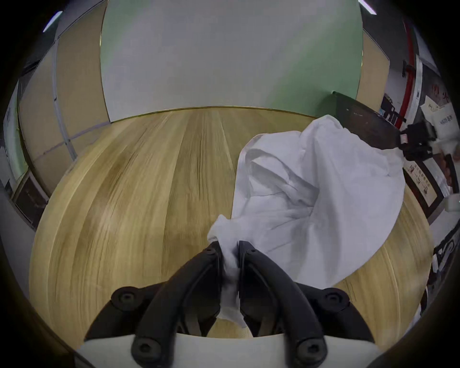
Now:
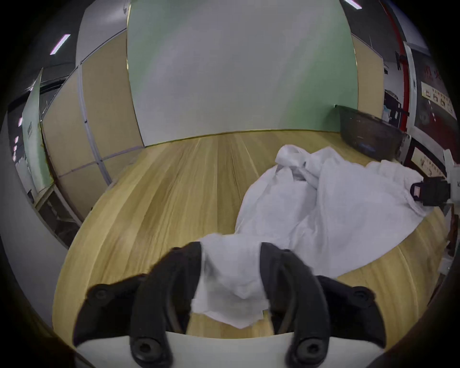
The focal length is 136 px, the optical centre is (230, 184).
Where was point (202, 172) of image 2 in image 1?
[160, 153]
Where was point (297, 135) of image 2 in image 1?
[285, 117]
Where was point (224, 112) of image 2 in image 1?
[202, 84]
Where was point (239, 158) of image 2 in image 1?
[210, 137]
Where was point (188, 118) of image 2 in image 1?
[159, 90]
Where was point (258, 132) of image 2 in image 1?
[239, 109]
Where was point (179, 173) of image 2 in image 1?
[134, 154]
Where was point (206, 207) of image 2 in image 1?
[153, 205]
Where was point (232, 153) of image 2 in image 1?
[203, 131]
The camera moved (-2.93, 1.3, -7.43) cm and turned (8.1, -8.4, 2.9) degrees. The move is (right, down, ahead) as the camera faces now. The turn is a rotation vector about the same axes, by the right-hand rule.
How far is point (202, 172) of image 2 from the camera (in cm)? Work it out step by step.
Match in image 1: (160, 153)
Lens distortion: too large to triangulate
Depth by eye ≈ 32.4 cm
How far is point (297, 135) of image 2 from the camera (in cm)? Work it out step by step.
Match in image 1: (285, 117)
Lens distortion: too large to triangulate
Depth by eye ≈ 49.9 cm
